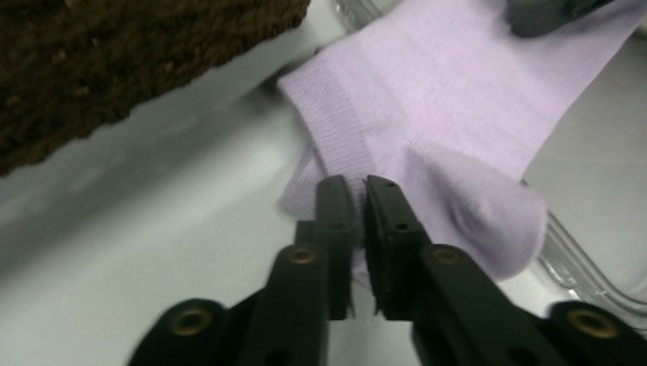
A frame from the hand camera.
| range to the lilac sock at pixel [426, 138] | 10.5cm |
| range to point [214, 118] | 12.0cm |
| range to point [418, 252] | 6.9cm |
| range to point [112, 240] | 10.2cm |
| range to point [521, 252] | 9.2cm |
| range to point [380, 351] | 10.7cm |
